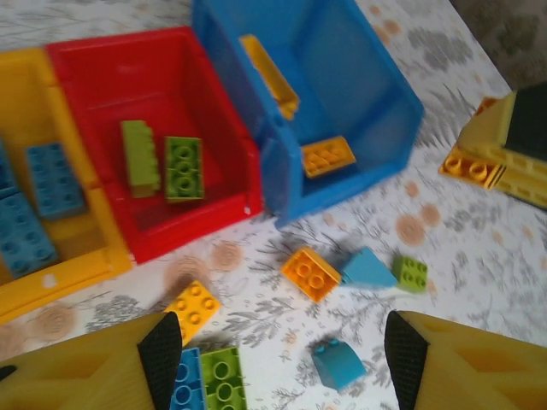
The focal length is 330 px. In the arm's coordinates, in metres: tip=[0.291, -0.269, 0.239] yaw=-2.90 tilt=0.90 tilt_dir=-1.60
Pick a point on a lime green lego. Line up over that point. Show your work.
Lime green lego: at (141, 161)
Going straight down, the gripper lands at: (201, 340)
Gap right in the image ~ -0.066 m
Gap up in the image ~ 0.144 m
Image right, in the arm's axes = (cos(yaw), sin(yaw)) = (cos(-2.90), sin(-2.90)) = (-0.971, -0.239)
Image up, in the arm's axes = (-sin(yaw), cos(yaw)) = (0.239, -0.971)
Move = gap right * image right + gap up * image up = -0.066 * (-0.971, -0.239) + 0.144 * (0.239, -0.971) = (0.099, -0.124) m
New position = tip + move = (0.291, -0.269) + (0.099, -0.124) = (0.390, -0.393) m
Distance to move = sqrt(0.099**2 + (-0.124)**2) = 0.159 m
Lined up before moving (within 0.02 m)? 0.159 >= 0.02, so no
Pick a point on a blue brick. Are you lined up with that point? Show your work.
Blue brick: at (57, 192)
Going straight down, the gripper lands at: (201, 340)
Gap right in the image ~ -0.130 m
Gap up in the image ~ 0.113 m
Image right, in the arm's axes = (cos(yaw), sin(yaw)) = (cos(-2.90), sin(-2.90)) = (-0.971, -0.239)
Image up, in the arm's axes = (-sin(yaw), cos(yaw)) = (0.239, -0.971)
Move = gap right * image right + gap up * image up = -0.130 * (-0.971, -0.239) + 0.113 * (0.239, -0.971) = (0.153, -0.079) m
New position = tip + move = (0.291, -0.269) + (0.153, -0.079) = (0.444, -0.348) m
Distance to move = sqrt(0.153**2 + (-0.079)**2) = 0.172 m
Lined up (within 0.02 m)? 0.172 >= 0.02, so no
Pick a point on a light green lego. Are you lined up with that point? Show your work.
Light green lego: at (408, 271)
Going straight down, the gripper lands at: (201, 340)
Gap right in the image ~ 0.210 m
Gap up in the image ~ 0.067 m
Image right, in the arm's axes = (cos(yaw), sin(yaw)) = (cos(-2.90), sin(-2.90)) = (-0.971, -0.239)
Image up, in the arm's axes = (-sin(yaw), cos(yaw)) = (0.239, -0.971)
Move = gap right * image right + gap up * image up = 0.210 * (-0.971, -0.239) + 0.067 * (0.239, -0.971) = (-0.188, -0.115) m
New position = tip + move = (0.291, -0.269) + (-0.188, -0.115) = (0.103, -0.384) m
Distance to move = sqrt((-0.188)**2 + (-0.115)**2) = 0.220 m
Lined up (within 0.02 m)? 0.220 >= 0.02, so no
